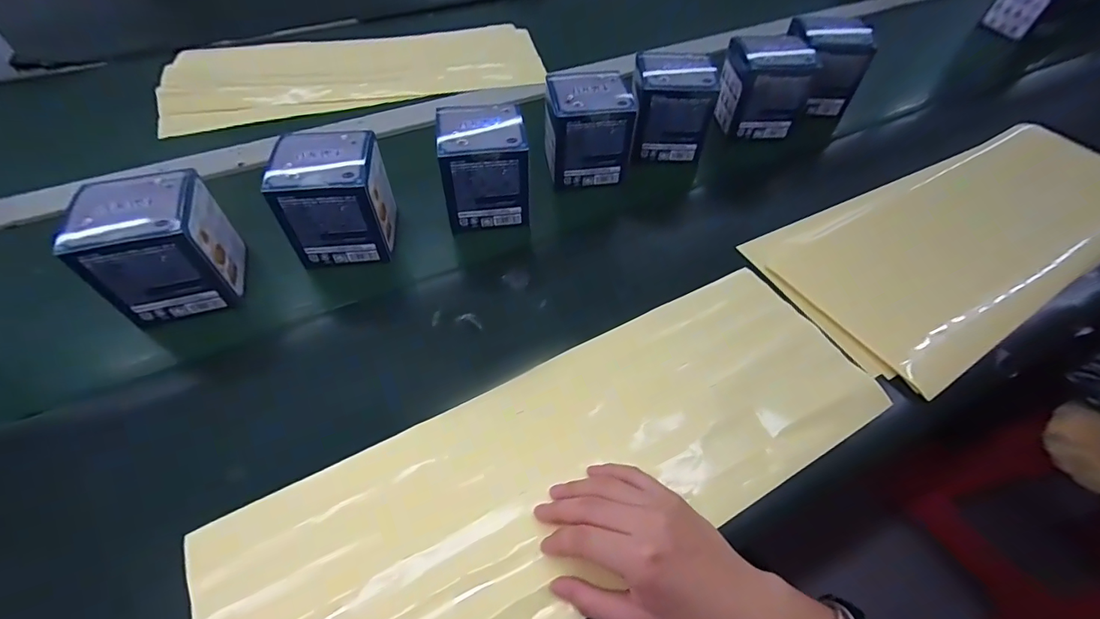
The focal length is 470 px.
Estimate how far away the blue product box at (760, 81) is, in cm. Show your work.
Edges: (766, 35), (766, 140)
True size ≈ 12.6 cm
Apparent size = 140 − 35 = 105 px
Distance from the camera = focal length × true size ÷ apparent size = 470 × 12.6 ÷ 105 = 56.4 cm
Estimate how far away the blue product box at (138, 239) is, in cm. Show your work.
Edges: (53, 247), (245, 247)
True size ≈ 15.8 cm
Apparent size = 245 − 53 = 192 px
Distance from the camera = focal length × true size ÷ apparent size = 470 × 15.8 ÷ 192 = 38.7 cm
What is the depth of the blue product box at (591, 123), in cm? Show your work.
Edges: (591, 72), (591, 186)
True size ≈ 12.4 cm
Apparent size = 186 − 72 = 114 px
Distance from the camera = focal length × true size ÷ apparent size = 470 × 12.4 ÷ 114 = 51.1 cm
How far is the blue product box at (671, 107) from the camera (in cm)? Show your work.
Edges: (675, 53), (675, 162)
True size ≈ 12.6 cm
Apparent size = 162 − 53 = 109 px
Distance from the camera = focal length × true size ÷ apparent size = 470 × 12.6 ÷ 109 = 54.3 cm
